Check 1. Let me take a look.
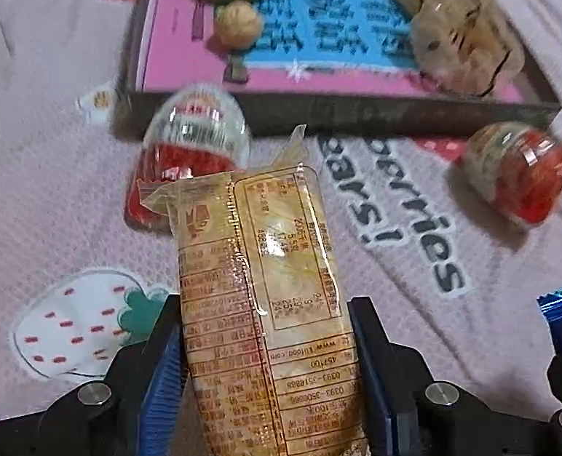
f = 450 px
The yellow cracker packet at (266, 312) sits 10.3 cm from the camera.
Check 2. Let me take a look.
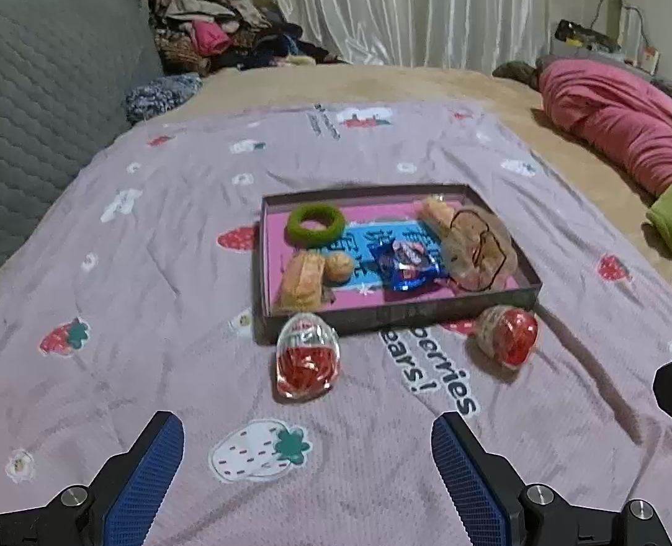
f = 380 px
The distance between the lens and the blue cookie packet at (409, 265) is 41.0 cm.
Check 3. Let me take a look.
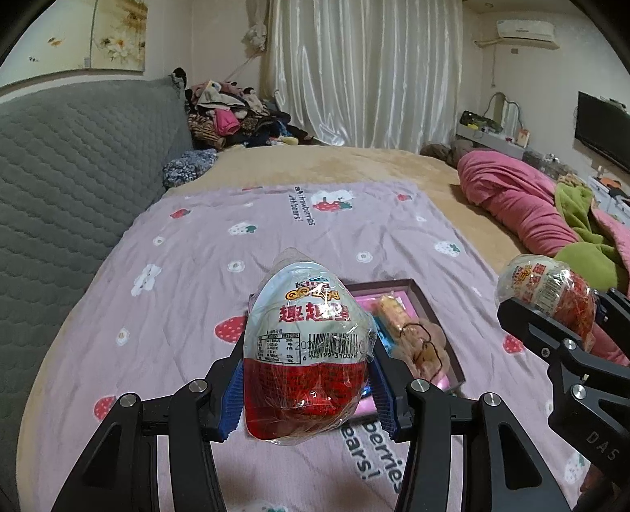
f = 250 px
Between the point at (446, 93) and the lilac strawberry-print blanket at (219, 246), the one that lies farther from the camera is the point at (446, 93).
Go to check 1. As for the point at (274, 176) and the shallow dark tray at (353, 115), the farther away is the shallow dark tray at (353, 115).
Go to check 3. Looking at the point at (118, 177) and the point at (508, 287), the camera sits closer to the point at (508, 287).
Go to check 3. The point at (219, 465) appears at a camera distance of 20.9 cm.
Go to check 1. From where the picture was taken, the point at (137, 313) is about 19.4 cm away.
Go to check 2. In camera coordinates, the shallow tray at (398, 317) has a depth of 37.8 cm.
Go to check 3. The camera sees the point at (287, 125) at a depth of 191.6 cm.
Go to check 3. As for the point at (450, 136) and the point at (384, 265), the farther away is the point at (450, 136).
